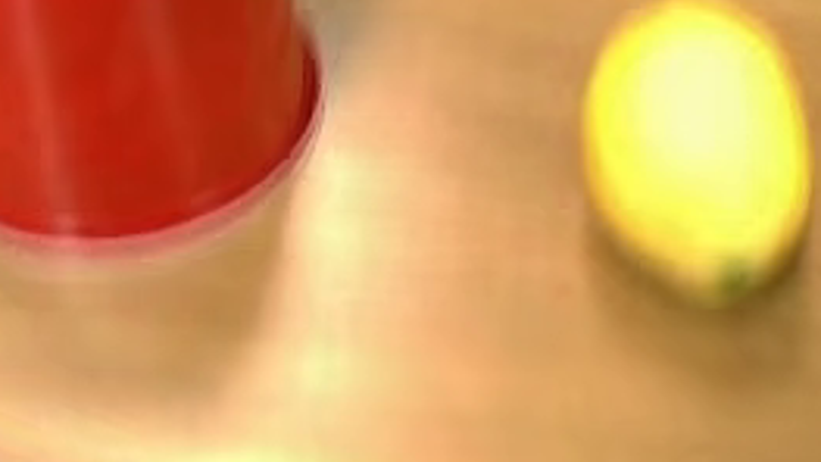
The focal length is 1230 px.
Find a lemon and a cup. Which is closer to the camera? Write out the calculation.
Lemon: pixel (697, 138), depth: about 24.9 cm
Cup: pixel (92, 10), depth: about 21.9 cm
Compare the depths: 21.9 < 24.9
Answer: cup
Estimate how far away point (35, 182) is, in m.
0.247
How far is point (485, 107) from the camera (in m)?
0.300
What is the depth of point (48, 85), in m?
0.229
